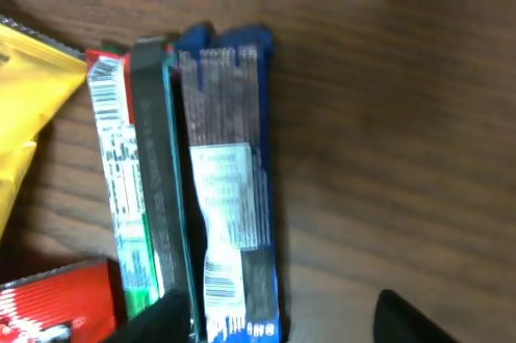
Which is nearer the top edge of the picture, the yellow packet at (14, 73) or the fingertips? the yellow packet at (14, 73)
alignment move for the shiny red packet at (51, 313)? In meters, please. left: 0.095 meters; down: 0.037 meters
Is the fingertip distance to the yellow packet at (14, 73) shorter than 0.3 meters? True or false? true
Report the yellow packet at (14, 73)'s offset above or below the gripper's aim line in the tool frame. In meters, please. up: 0.056 meters
